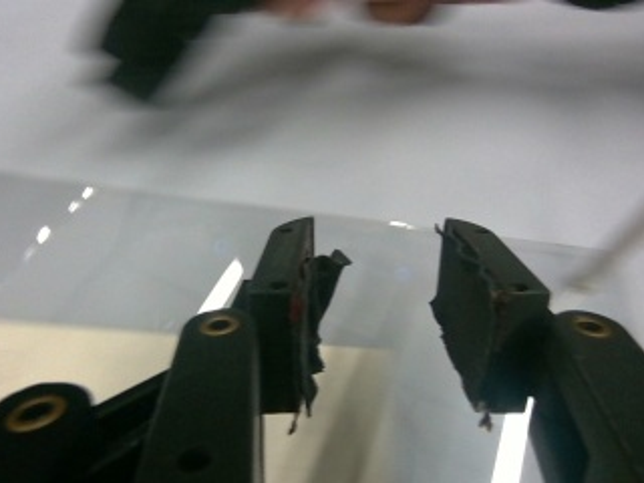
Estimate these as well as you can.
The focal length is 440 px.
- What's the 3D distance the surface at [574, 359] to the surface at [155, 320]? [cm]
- 13.0 cm
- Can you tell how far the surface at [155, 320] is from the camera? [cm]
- 15.2 cm
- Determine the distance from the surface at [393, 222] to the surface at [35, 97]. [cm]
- 18.7 cm
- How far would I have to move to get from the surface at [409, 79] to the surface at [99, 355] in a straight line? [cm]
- 19.8 cm
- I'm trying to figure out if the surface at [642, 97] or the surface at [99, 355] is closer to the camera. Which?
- the surface at [99, 355]
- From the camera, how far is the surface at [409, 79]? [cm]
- 23.9 cm
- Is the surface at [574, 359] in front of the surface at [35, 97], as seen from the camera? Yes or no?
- yes
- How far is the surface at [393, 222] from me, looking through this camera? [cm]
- 18.0 cm
